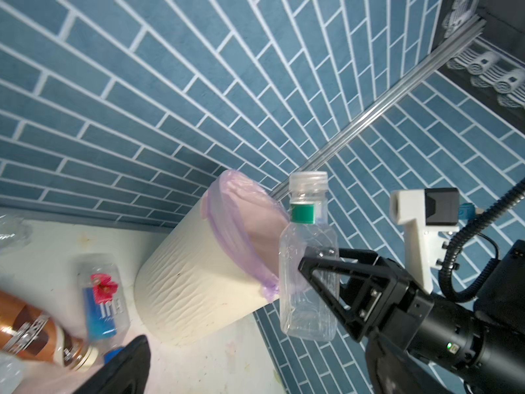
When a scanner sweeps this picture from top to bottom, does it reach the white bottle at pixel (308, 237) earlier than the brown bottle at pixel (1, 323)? yes
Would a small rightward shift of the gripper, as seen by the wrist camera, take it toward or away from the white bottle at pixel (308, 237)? toward
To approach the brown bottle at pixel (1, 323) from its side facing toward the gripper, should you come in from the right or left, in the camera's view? right
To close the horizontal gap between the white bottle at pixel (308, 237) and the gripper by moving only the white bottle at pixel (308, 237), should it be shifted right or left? left
